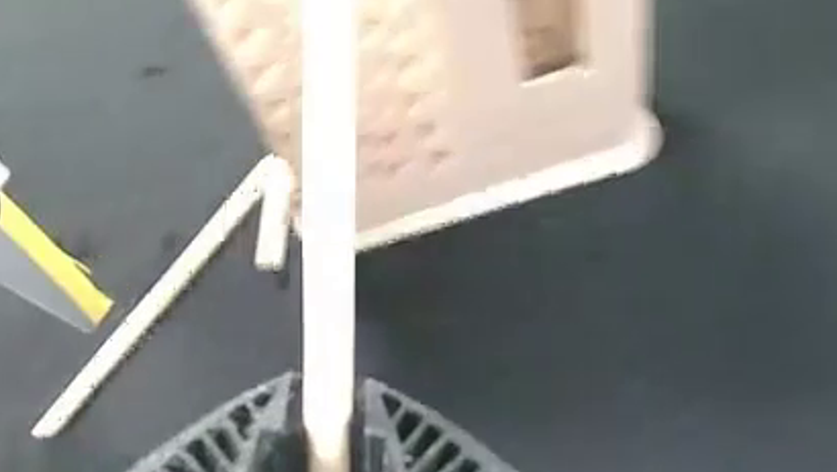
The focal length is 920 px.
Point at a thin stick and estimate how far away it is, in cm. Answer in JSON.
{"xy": [235, 207], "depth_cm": 38.2}
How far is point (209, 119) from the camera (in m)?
0.420
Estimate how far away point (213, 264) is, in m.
0.370
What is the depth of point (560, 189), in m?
0.340
